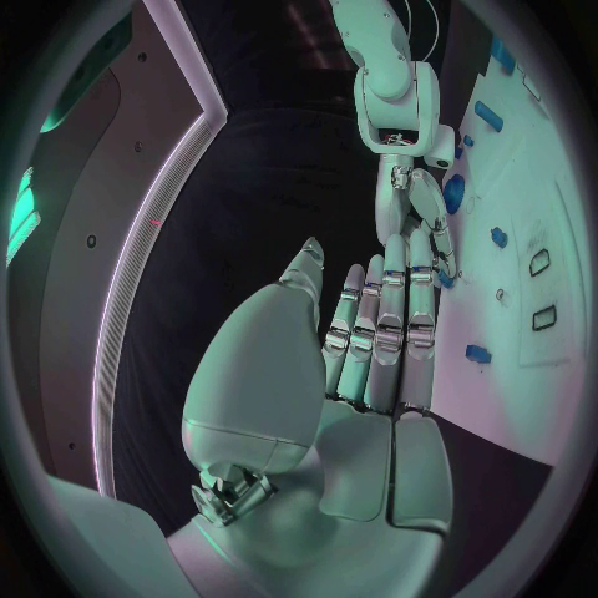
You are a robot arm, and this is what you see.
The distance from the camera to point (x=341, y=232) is 60 cm.
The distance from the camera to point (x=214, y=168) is 96 cm.
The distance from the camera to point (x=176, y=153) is 93 cm.
